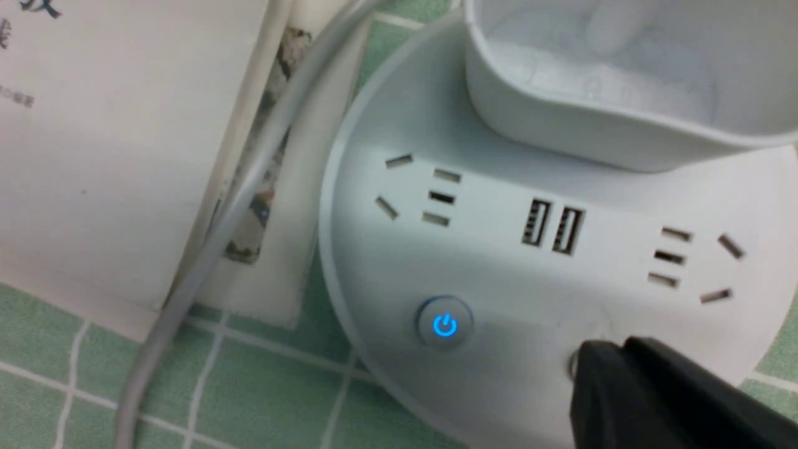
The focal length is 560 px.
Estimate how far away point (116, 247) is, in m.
0.162
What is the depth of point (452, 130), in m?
0.157
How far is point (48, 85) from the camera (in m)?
0.163
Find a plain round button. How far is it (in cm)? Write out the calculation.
Pixel: (444, 317)
Edge pixels: (418, 323), (472, 323)
Size in the image = 472 − 418 = 54 px
Actual size ≈ 1.5 cm
Depth = focal length × actual size ÷ size in the image = 560 × 1.5 ÷ 54 = 15.6 cm
